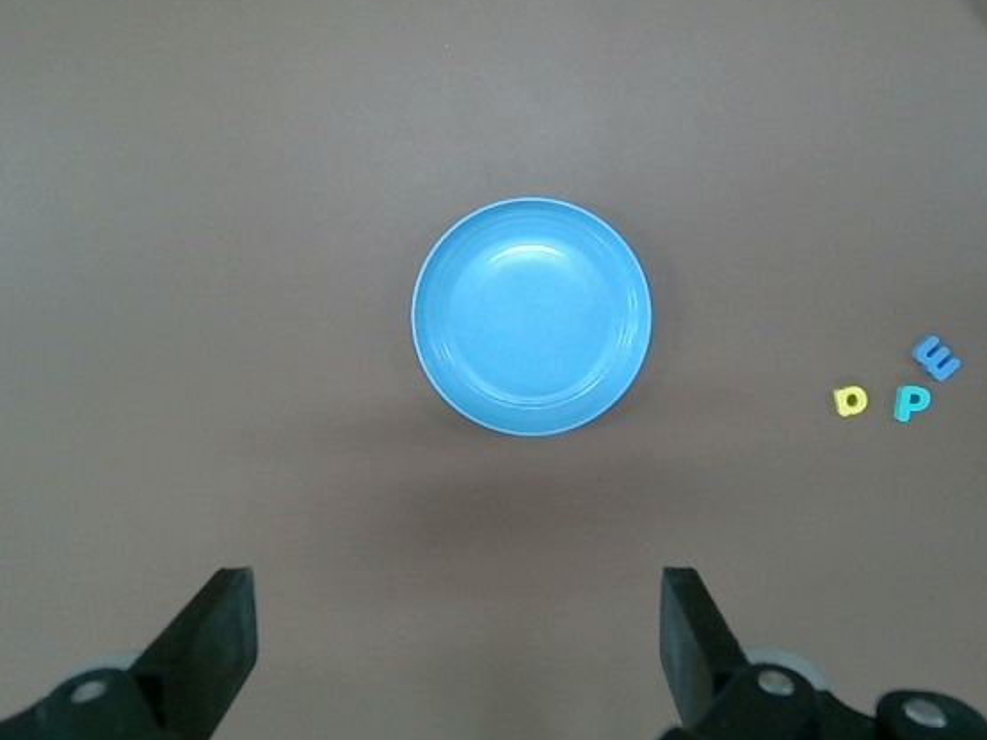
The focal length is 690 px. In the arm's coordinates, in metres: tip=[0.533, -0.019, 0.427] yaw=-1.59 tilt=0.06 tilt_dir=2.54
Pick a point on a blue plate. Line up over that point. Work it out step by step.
Blue plate: at (532, 317)
Going straight down, the gripper lands at: (509, 325)
Offset right in the image: about 0.020 m
Offset up in the image: about 0.006 m
Image right, in the arm's axes = (cos(yaw), sin(yaw)) = (cos(-1.59), sin(-1.59)) = (-0.019, -1.000)
Image up, in the arm's axes = (-sin(yaw), cos(yaw)) = (1.000, -0.019)
Move = offset right * image right + offset up * image up = 0.020 * (-0.019, -1.000) + 0.006 * (1.000, -0.019) = (0.006, -0.020) m
New position = tip + move = (0.533, -0.019) + (0.006, -0.020) = (0.539, -0.039) m
Length of the move = sqrt(0.006^2 + (-0.020)^2) = 0.021 m
Lined up before moving (within 0.02 m)? 0.021 >= 0.02, so no
